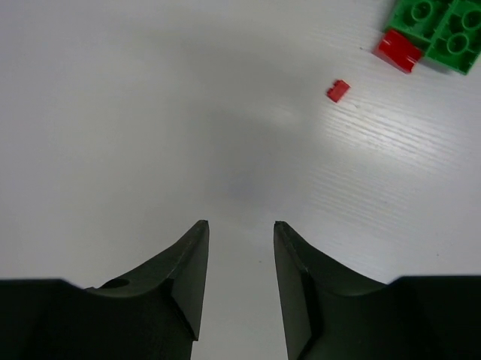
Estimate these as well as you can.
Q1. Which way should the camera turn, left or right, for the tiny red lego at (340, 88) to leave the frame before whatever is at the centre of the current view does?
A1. left

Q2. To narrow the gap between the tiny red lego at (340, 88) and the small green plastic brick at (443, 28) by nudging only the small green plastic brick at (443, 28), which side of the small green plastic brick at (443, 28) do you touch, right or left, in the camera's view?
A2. right

